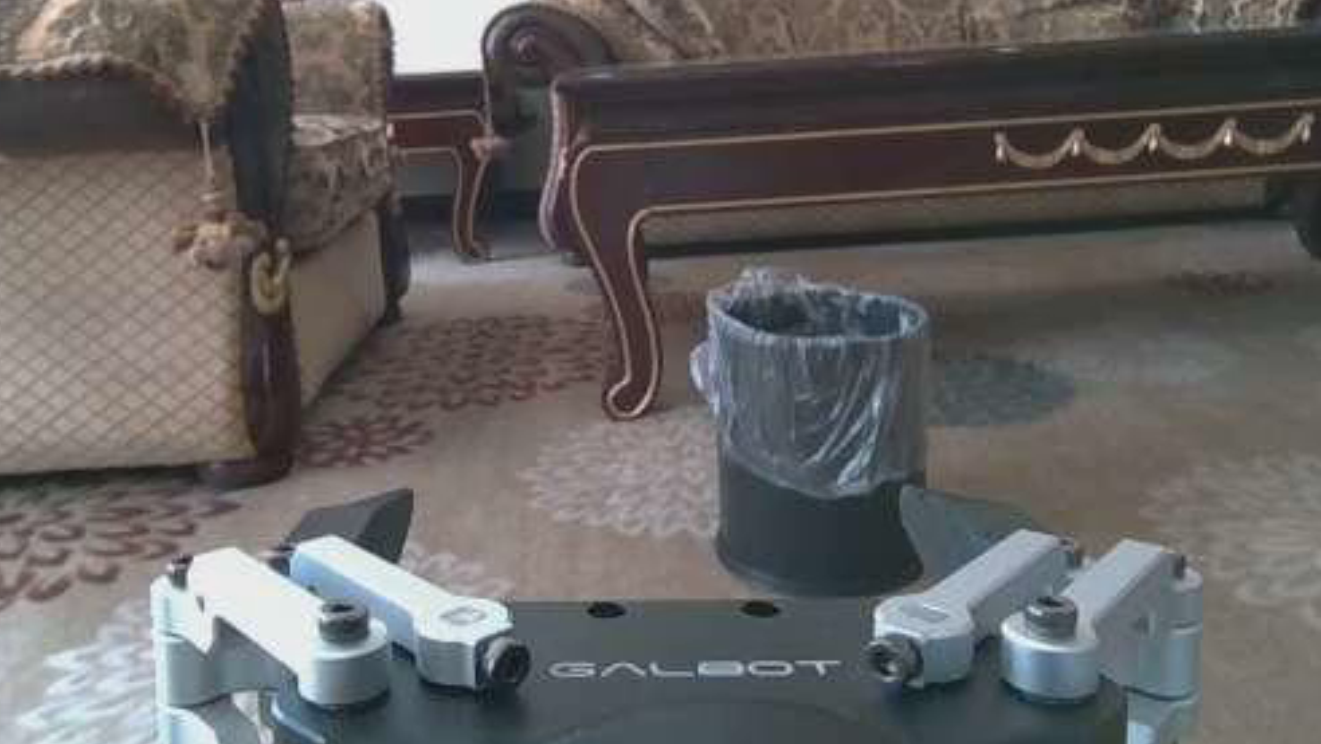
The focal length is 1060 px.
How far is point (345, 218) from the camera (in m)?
1.661
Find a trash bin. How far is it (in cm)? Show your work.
Position in the image: (812, 372)
Opposite edges: (718, 433), (924, 433)
Size in pixels = 924 - 718 = 206 px
Real size ≈ 19.7 cm
Depth = focal length · real size / size in pixels = 1060 · 19.7 / 206 = 101.4 cm
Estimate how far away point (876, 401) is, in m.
0.982
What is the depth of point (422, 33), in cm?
344.3
